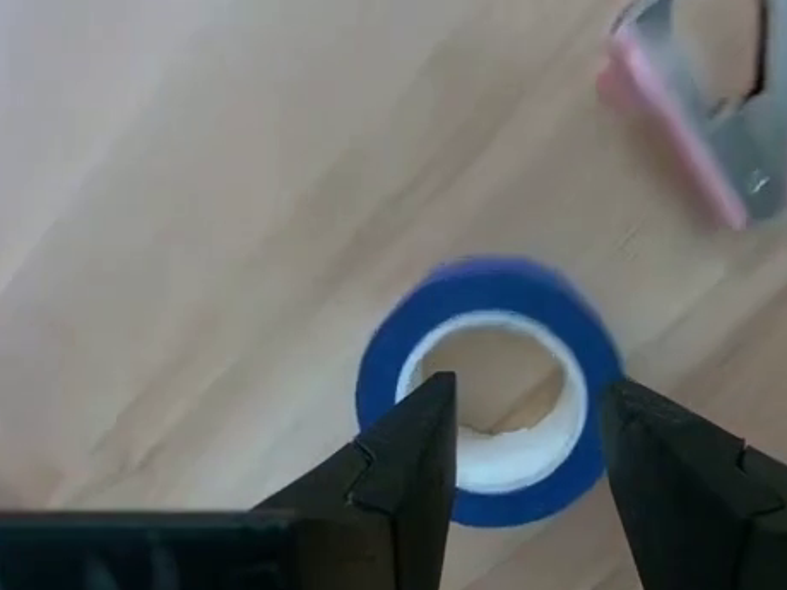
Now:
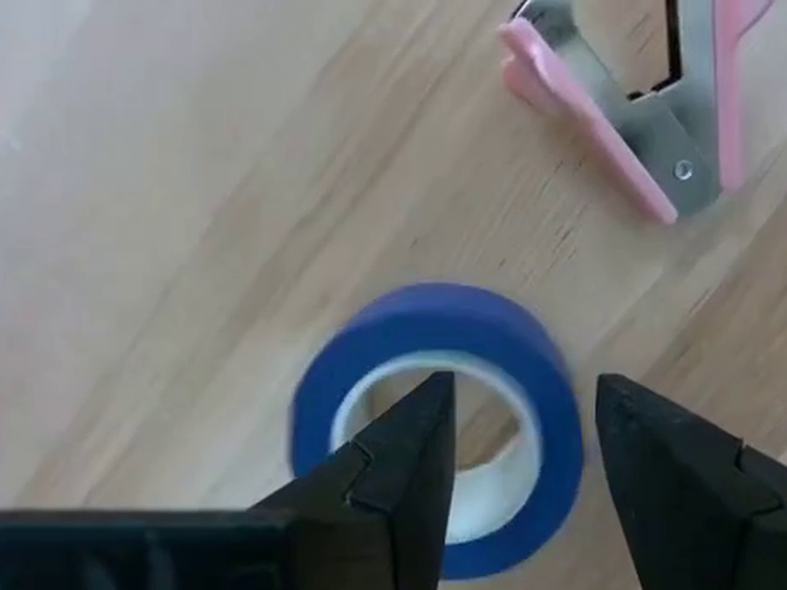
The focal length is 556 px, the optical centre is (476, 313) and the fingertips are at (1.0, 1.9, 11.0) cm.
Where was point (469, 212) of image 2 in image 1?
[550, 201]
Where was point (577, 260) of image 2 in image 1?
[643, 255]
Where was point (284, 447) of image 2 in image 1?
[354, 397]
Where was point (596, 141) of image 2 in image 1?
[676, 147]
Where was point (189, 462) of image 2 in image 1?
[264, 408]
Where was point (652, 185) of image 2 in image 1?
[724, 193]
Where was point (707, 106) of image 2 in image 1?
out of view
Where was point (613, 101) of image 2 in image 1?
[697, 111]
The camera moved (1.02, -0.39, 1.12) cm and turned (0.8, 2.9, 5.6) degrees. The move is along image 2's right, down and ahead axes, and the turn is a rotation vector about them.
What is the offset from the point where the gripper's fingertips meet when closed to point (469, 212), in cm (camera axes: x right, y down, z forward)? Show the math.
In image 1: (550, 201)
Lens distortion: small
Without the rotation = (550, 201) rotated by (-0.8, -2.9, -5.6) degrees = (511, 204)
Disparity in x = 511 - 469 = 42 px
Pixels from centre = 511 - 476 = 35 px
Depth = (focal length * move right - pixels from centre * move ahead) / disparity = (556 * 1.02 - 35 * 1.12) / 42 = (567.12 - 39.2) / 42 = 527.92 / 42 = 12.6 cm
Right of the camera = (x - centre x) * depth / focal length = (469 - 476) * 12.6 / 556 = -0.2 cm
Down from the camera = (y - centre y) * depth / focal length = (212 - 313) * 12.6 / 556 = -2.3 cm
From the fingertips = (right, down, depth) - fingertips = (-0.2, -2.3, 12.6) - (1.0, 1.9, 11.0) = (-1.2, -4.2, 1.6) cm
Between the fingers? no
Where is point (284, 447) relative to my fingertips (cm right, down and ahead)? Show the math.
In image 1: (354, 397)
Lens distortion: small
Without the rotation = (354, 397) rotated by (-0.8, -2.9, -5.6) degrees = (333, 419)
Disparity in x = 333 - 284 = 49 px
Pixels from centre = 333 - 476 = -143 px
Depth = (focal length * move right - pixels from centre * move ahead) / disparity = (556 * 1.02 - (-143) * 1.12) / 49 = (567.12 - (-160.16)) / 49 = 727.28 / 49 = 14.8 cm
Right of the camera = (x - centre x) * depth / focal length = (284 - 476) * 14.8 / 556 = -5.1 cm
Down from the camera = (y - centre y) * depth / focal length = (447 - 313) * 14.8 / 556 = 3.6 cm
From the fingertips = (right, down, depth) - fingertips = (-5.1, 3.6, 14.8) - (1.0, 1.9, 11.0) = (-6.1, 1.7, 3.8) cm
Between the fingers? no
